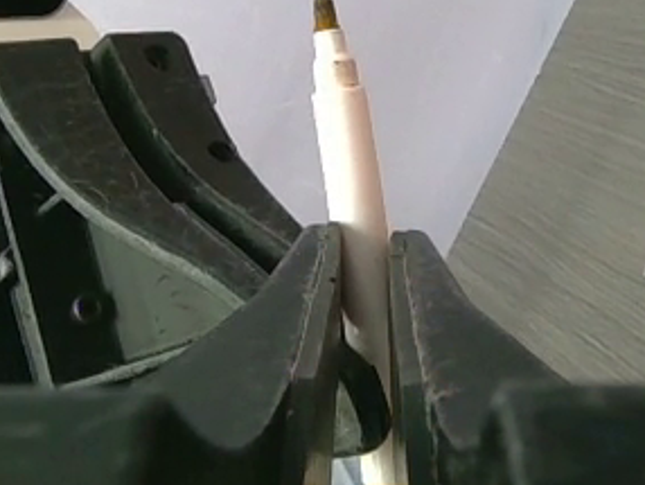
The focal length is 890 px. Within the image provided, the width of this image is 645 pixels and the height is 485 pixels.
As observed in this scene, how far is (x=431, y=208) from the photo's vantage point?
74.6 cm

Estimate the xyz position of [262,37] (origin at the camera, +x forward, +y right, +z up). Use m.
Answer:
(0.673, -0.046, 0.158)

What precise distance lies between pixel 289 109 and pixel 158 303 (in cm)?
52.6

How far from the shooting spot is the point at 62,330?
7.56 inches

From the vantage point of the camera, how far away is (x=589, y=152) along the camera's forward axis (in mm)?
566

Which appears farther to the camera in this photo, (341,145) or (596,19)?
(596,19)

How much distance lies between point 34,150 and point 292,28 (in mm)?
516

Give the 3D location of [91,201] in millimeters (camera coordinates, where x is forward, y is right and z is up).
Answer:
(177, -45, 8)

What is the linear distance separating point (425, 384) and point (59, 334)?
0.125 metres

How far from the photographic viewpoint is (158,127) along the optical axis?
19.9cm

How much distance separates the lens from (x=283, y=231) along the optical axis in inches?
7.15

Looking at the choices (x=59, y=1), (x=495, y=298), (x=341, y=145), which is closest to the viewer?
(x=341, y=145)

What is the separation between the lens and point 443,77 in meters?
0.714

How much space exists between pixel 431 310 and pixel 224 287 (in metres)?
0.066

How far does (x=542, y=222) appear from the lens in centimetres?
58.6

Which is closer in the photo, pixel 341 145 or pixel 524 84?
pixel 341 145

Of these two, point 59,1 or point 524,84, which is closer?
point 59,1

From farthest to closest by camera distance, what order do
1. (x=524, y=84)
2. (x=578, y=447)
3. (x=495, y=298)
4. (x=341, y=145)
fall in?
(x=524, y=84), (x=495, y=298), (x=341, y=145), (x=578, y=447)

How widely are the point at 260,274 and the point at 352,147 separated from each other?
0.116 ft

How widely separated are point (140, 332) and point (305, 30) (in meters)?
0.522

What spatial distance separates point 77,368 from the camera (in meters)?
0.192

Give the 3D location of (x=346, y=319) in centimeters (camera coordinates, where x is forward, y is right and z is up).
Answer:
(14.9, 0.4, -1.2)

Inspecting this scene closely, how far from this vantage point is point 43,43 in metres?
0.200
